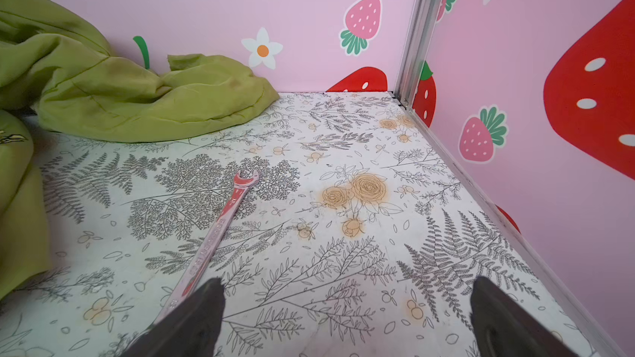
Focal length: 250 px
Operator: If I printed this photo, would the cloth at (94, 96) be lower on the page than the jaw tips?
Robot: No.
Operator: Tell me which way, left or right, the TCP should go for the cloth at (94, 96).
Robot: Left, I think.
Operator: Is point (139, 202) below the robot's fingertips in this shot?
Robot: No.
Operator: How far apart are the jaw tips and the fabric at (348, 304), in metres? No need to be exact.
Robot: I estimate 0.11 metres.
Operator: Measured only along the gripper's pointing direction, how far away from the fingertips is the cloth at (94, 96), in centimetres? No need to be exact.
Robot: The cloth at (94, 96) is 21 centimetres ahead.
